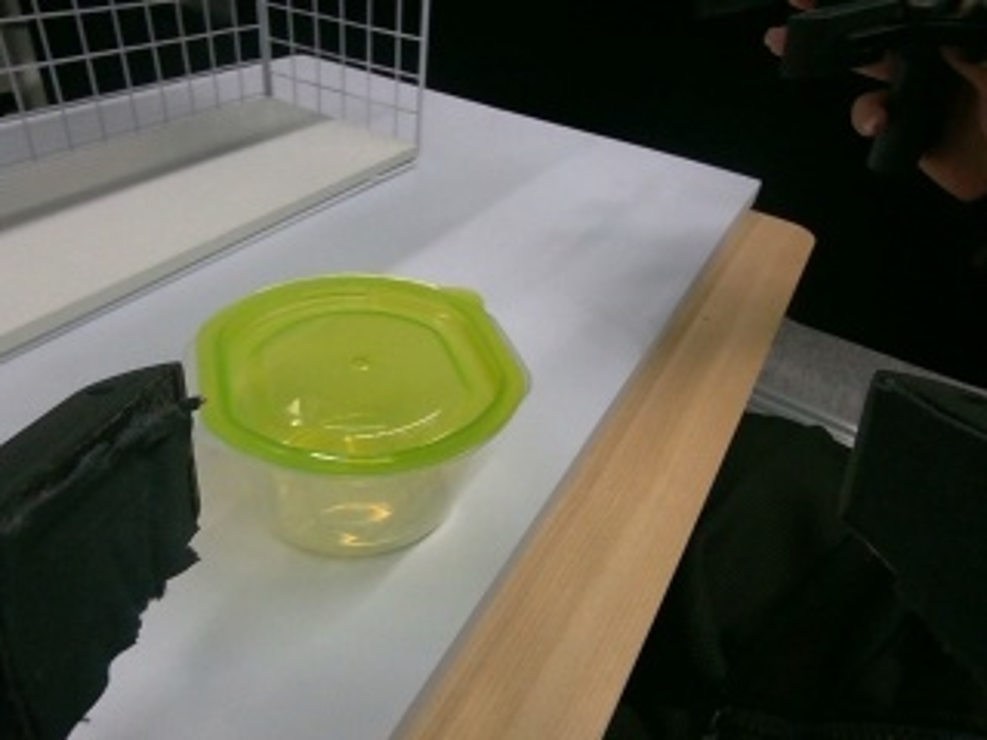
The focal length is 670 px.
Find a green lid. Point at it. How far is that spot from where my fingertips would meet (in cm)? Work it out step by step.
Where the fingertips would meet: at (517, 408), depth ~ 11.2 cm
Green lid: at (362, 377), depth ~ 21.9 cm
Ahead = object depth - fingertip depth = 21.9 - 11.2 = 10.7 cm
Right of the fingertips ~ -4.0 cm
Down from the fingertips ~ -0.4 cm
Straight-line distance = sqrt(ahead**2 + right**2 + down**2) = sqrt(10.7**2 + (-4.0)**2 + (-0.4)**2) = 11.4 cm
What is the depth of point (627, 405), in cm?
33.2
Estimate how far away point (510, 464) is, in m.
0.274
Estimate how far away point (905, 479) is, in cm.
8.0
